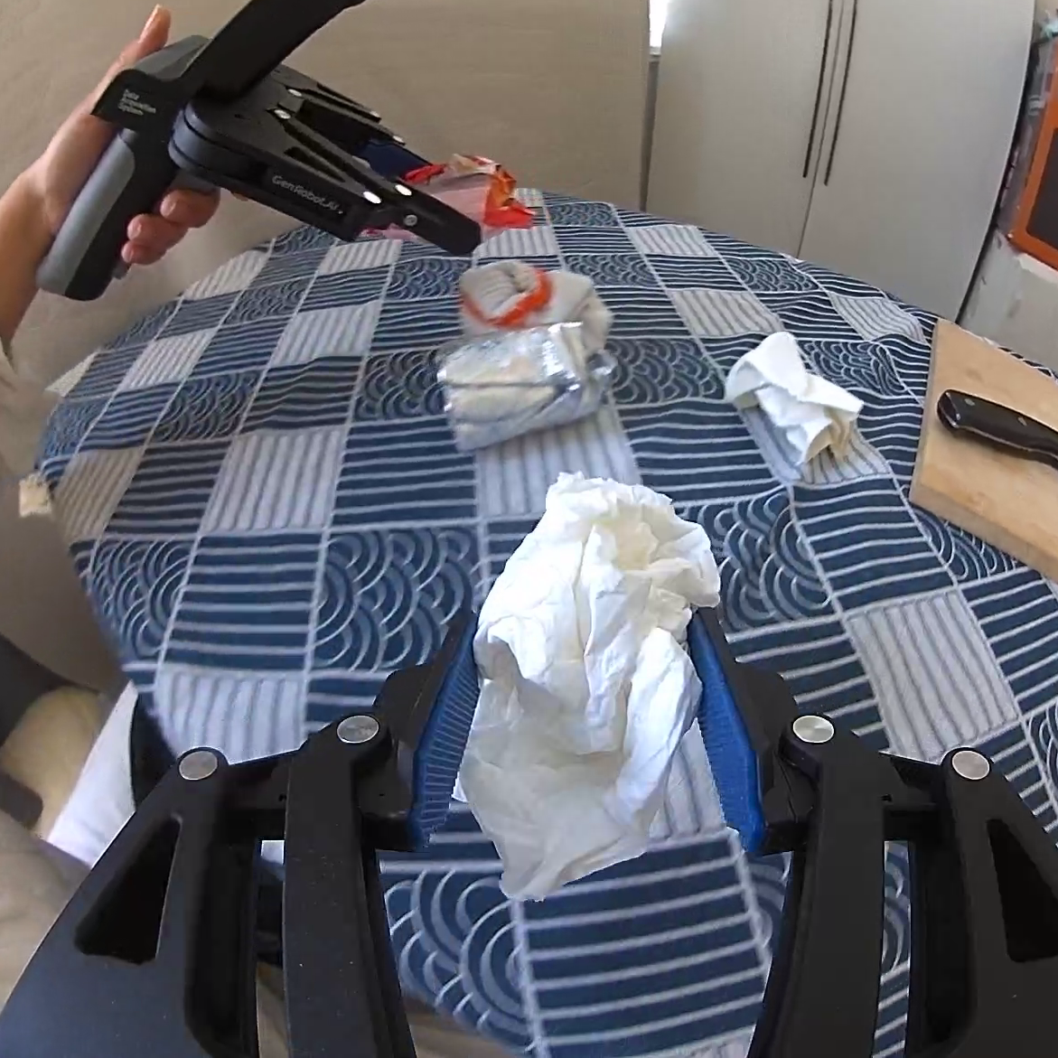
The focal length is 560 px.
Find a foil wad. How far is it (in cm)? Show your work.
Position in the image: (522, 395)
Endpoints: (443, 402), (608, 356)
Size in the image = sqrt((608 - 443)^2 + (402 - 356)^2) = 171 px
Physical size ≈ 8.4 cm
Depth = focal length * physical size / size in the image = 560 * 8.4 / 171 = 27.5 cm
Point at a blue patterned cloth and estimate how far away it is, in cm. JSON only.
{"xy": [319, 517], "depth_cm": 24.6}
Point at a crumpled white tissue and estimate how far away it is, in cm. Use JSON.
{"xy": [590, 661], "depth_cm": 9.9}
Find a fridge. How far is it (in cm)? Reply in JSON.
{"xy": [843, 65], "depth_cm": 97.7}
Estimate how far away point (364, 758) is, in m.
0.069
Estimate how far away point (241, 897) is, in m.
0.049
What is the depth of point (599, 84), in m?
0.831
